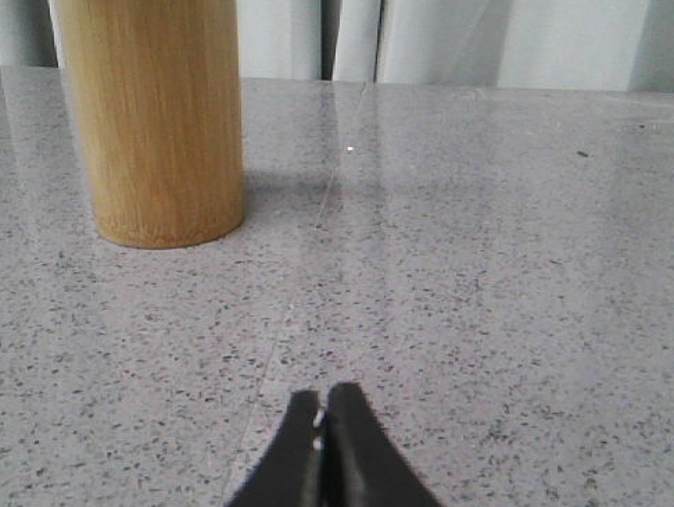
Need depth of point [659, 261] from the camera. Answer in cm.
33.8
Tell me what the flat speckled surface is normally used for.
It is normally used as a tabletop or counter for putting things on.
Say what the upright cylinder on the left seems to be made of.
It seems to be made of wood or bamboo.
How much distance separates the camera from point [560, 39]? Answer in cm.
64.4
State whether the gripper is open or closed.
It looks closed.
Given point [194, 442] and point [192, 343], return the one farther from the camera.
point [192, 343]
